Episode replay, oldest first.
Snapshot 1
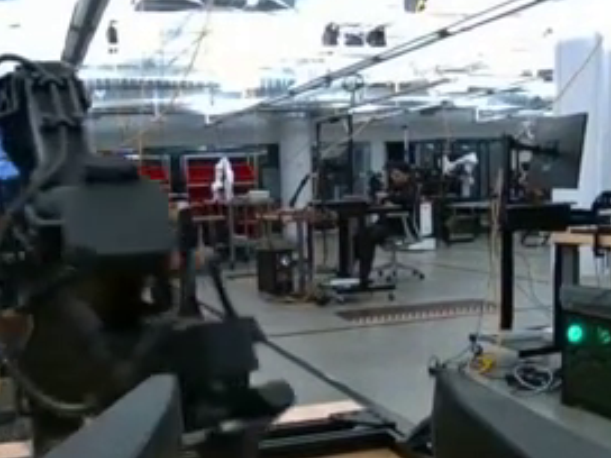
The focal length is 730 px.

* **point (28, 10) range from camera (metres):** 4.84
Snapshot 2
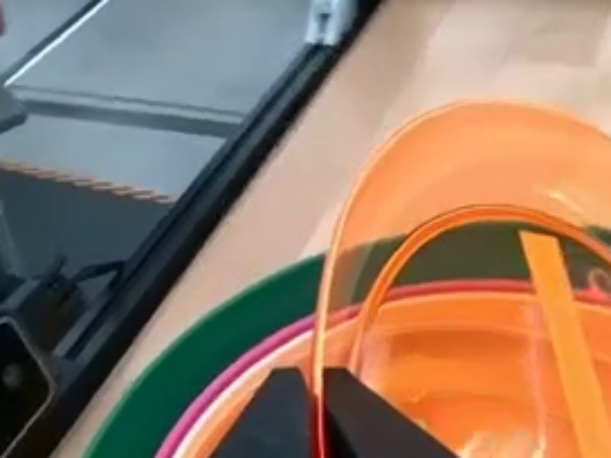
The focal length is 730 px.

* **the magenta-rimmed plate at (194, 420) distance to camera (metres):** 0.22
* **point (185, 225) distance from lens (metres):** 0.35
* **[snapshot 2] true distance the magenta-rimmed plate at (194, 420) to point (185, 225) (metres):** 0.14
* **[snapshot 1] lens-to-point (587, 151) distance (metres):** 3.88
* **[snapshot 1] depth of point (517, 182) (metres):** 3.91
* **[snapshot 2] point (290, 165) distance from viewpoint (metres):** 0.38
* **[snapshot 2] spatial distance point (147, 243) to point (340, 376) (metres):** 0.25
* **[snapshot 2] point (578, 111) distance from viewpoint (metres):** 0.38
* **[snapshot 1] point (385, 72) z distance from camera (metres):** 5.74
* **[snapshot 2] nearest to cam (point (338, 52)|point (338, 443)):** point (338, 443)
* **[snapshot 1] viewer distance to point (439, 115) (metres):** 5.88
